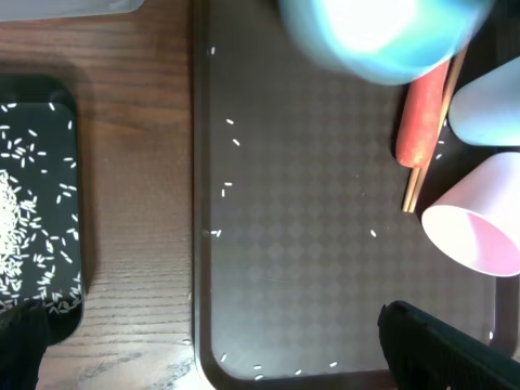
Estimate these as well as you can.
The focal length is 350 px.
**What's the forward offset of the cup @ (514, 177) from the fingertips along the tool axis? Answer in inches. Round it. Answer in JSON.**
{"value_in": 7}

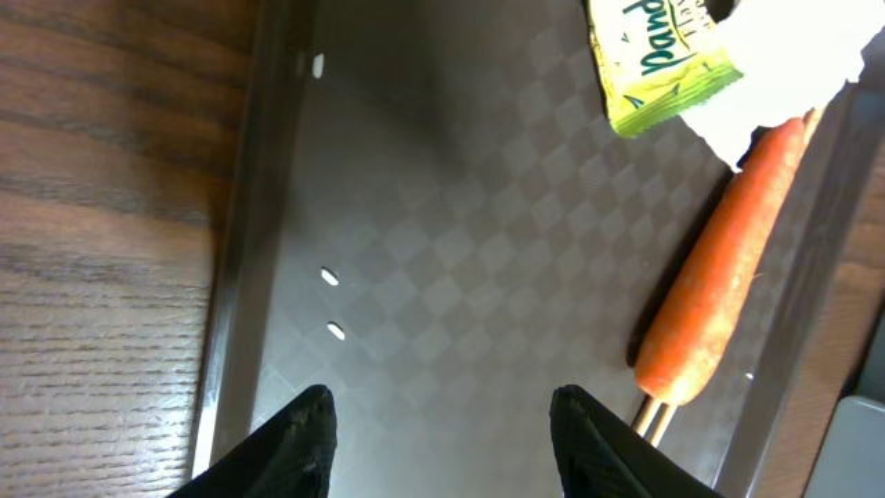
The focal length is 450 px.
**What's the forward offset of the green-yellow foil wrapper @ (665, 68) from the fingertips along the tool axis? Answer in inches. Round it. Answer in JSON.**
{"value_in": 4}

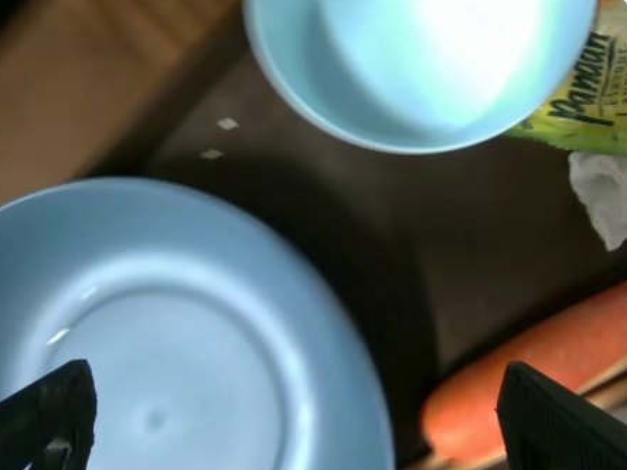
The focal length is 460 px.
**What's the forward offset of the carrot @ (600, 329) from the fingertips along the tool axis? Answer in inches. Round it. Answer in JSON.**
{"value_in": 3}

